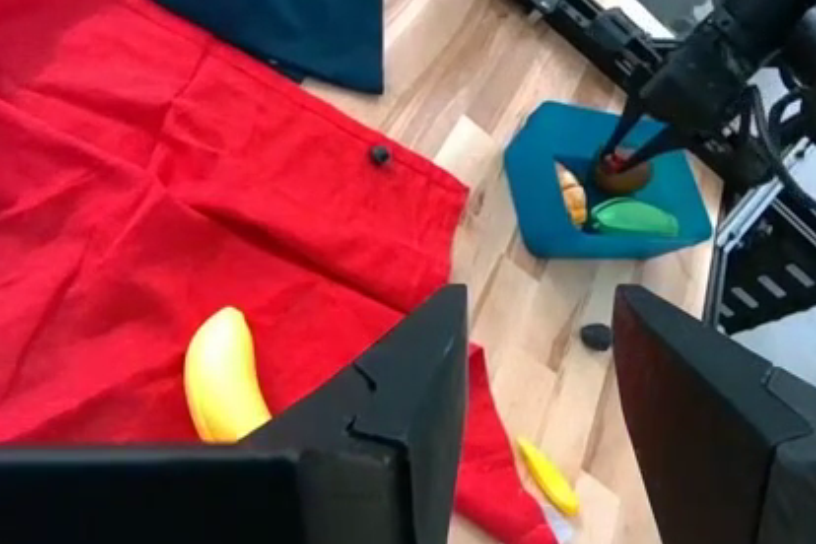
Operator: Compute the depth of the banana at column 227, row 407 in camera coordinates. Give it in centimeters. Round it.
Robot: ~34cm
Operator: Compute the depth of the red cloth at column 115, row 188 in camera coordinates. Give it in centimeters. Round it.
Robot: ~37cm
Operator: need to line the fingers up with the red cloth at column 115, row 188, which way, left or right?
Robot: left
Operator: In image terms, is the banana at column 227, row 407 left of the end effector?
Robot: yes
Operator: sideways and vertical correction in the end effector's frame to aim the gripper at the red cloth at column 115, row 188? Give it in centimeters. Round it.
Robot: 23cm to the left, 6cm down
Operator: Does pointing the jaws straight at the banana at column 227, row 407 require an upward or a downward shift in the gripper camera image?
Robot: down
